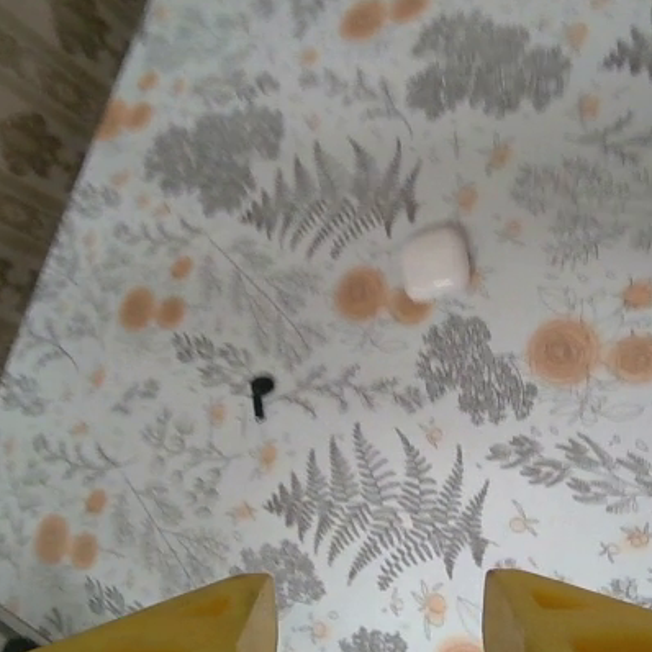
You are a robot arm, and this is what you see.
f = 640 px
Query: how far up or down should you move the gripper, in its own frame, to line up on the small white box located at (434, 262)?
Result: down: 47mm
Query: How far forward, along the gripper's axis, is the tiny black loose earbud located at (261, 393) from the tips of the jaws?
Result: approx. 339mm
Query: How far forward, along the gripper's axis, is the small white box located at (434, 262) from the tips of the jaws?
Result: approx. 327mm
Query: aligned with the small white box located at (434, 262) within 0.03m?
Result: no
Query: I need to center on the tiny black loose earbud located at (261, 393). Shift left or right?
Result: left
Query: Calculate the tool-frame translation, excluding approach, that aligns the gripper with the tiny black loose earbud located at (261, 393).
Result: left: 78mm and down: 148mm
